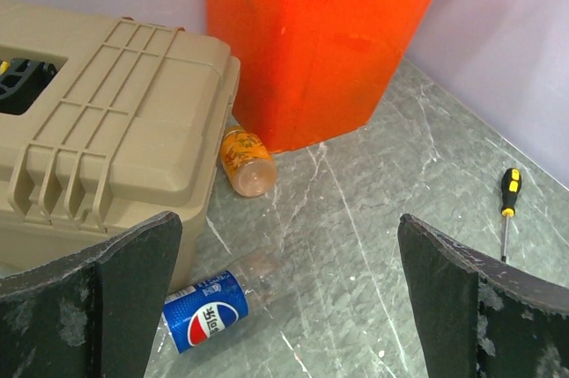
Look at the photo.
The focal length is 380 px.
For the tan toolbox at [54, 175], the stationary target, which direction must the small orange bottle at [246, 159] be moved horizontally in the image?
[A] left
[B] right
A
If we drive the gripper forward 10 centimetres, do the fingertips go past the point where they'd be even with the small orange bottle at [246, 159]?
[A] Yes
[B] No
B
The tan toolbox at [54, 175] is where the small orange bottle at [246, 159] needs to go. Does it have to move closer to the camera or farther from the camera?
[A] closer
[B] farther
A
